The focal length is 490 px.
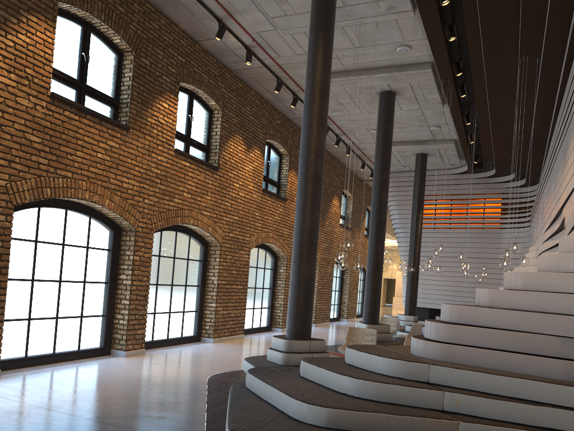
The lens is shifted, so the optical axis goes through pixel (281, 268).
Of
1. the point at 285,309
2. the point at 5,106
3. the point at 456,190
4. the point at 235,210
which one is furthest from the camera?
the point at 456,190

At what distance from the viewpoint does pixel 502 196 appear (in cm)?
1755

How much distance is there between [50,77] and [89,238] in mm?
2513

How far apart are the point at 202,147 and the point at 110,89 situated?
2.73 m

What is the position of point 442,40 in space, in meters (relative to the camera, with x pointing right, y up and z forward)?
(2.83, 4.01, 8.67)

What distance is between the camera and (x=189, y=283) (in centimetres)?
1081

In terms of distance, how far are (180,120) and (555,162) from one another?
23.0 feet

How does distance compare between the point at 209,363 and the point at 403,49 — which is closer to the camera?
the point at 209,363

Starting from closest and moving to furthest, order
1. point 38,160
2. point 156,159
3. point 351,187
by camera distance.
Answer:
1. point 38,160
2. point 156,159
3. point 351,187

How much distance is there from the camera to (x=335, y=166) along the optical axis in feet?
59.6

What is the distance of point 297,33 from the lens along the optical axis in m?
8.94

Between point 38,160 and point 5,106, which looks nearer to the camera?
point 5,106

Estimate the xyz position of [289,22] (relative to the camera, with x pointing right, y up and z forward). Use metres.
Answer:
(0.14, 4.28, 8.59)

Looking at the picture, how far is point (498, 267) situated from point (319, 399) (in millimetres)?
15080

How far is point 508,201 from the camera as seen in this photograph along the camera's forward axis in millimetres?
17403

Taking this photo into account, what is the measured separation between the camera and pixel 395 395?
4218 millimetres

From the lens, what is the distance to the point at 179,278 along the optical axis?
34.3 feet

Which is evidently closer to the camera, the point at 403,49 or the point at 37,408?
the point at 37,408

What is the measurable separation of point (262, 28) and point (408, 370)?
23.9 ft

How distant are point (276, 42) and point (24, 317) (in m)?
6.74

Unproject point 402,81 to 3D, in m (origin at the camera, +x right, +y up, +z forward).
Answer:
(2.62, 4.04, 10.67)

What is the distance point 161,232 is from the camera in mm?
9797

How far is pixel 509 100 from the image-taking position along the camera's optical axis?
418 inches
